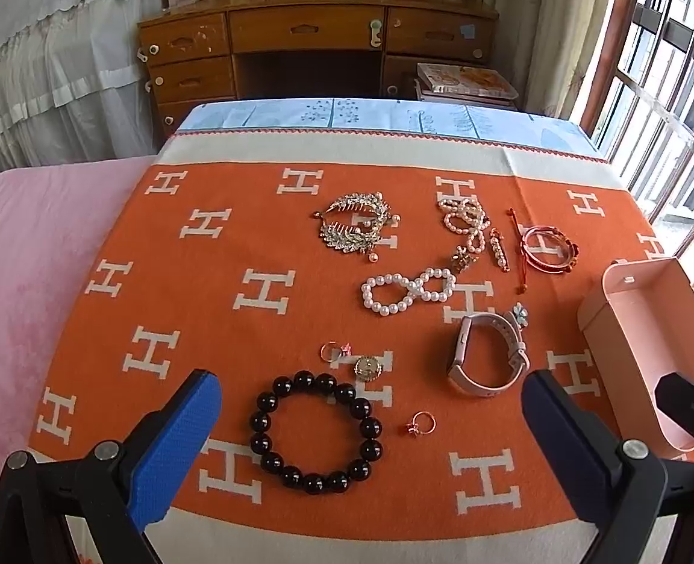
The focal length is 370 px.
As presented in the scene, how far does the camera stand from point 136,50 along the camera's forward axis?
0.993m

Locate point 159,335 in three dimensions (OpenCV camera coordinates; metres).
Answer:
(-0.160, 0.047, 0.285)

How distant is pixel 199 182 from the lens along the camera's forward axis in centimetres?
40.6

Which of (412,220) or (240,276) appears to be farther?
(412,220)

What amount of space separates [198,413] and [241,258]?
25.1 centimetres

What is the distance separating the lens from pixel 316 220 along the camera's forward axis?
36.3cm

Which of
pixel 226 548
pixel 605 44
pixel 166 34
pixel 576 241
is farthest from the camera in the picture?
pixel 166 34

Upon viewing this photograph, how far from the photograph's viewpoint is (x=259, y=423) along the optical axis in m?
0.234

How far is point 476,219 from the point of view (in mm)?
358

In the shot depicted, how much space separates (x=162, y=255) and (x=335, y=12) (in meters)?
0.960

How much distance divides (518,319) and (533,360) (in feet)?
0.119

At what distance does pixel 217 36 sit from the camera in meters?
0.947

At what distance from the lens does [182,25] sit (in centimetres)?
90.3

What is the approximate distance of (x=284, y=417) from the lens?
24.7 centimetres

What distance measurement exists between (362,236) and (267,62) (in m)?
1.055

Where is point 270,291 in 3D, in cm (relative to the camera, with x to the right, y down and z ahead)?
(-6.6, 0.9, 31.3)

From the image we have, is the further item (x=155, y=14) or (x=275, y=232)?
(x=155, y=14)

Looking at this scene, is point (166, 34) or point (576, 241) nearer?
point (576, 241)

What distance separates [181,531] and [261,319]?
7.11 inches

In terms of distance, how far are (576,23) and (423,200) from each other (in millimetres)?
563

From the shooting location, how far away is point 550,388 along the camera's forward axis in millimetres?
93

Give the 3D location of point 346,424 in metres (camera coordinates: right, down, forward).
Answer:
(-0.002, 0.099, 0.244)

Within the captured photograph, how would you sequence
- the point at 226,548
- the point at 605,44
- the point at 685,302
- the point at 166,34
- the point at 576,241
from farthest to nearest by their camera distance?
1. the point at 166,34
2. the point at 605,44
3. the point at 576,241
4. the point at 685,302
5. the point at 226,548
